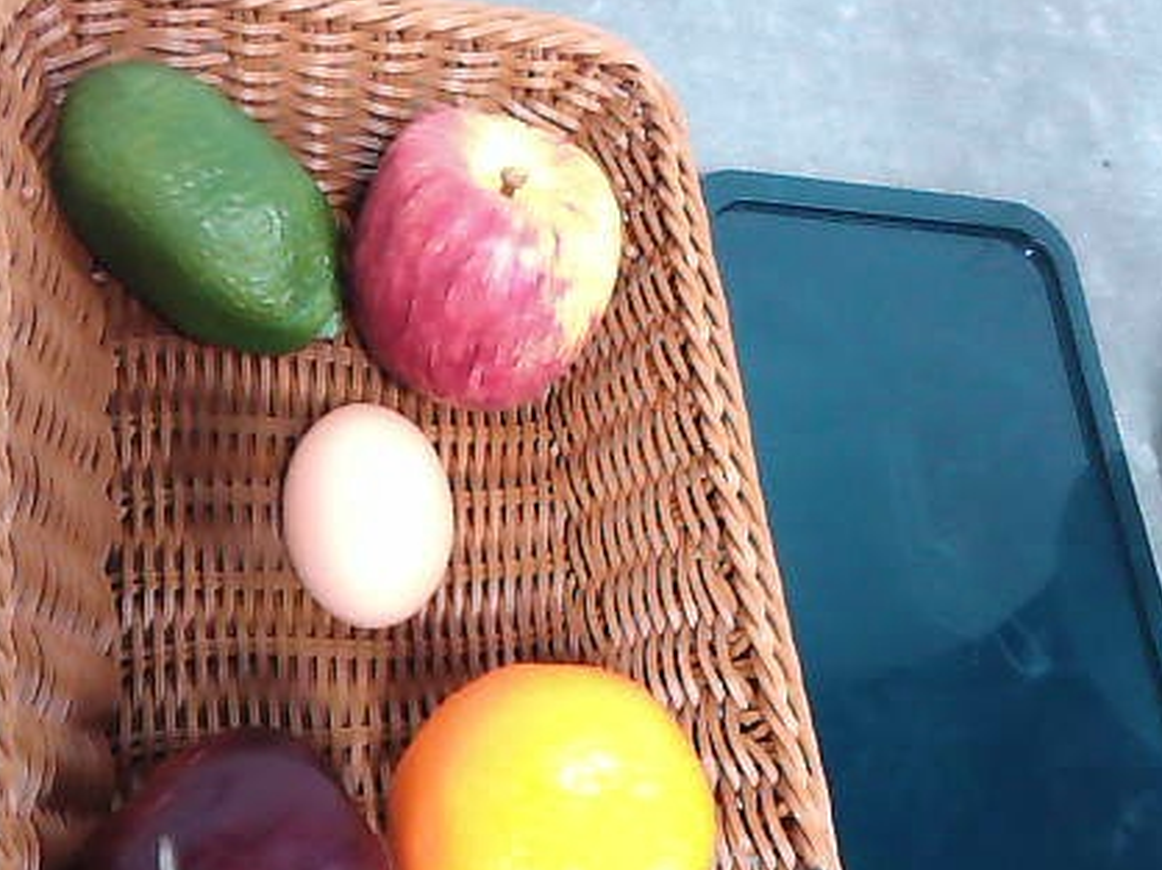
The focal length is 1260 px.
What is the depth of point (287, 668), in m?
0.336
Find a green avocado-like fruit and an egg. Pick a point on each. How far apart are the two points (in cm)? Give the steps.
Green avocado-like fruit: at (179, 193), depth ≈ 31.1 cm
Egg: at (365, 487), depth ≈ 31.5 cm
Gap in the image plane ≈ 8.5 cm
Depth gap = 31.5 - 31.1 = 0.4 cm
Distance = √(gap in the image plane² + depth gap²) = √(8.5² + 0.4²) = 8.5 cm
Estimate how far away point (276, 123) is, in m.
0.362
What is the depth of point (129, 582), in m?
0.327
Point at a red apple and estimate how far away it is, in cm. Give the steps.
Position in the image: (487, 229)
Edges: (433, 396), (530, 129)
Apparent span = √((530 - 433)² + (396 - 129)²) = 284 px
True span ≈ 7.4 cm
Distance from the camera = focal length · true span / apparent span = 1260 · 7.4 / 284 = 32.8 cm
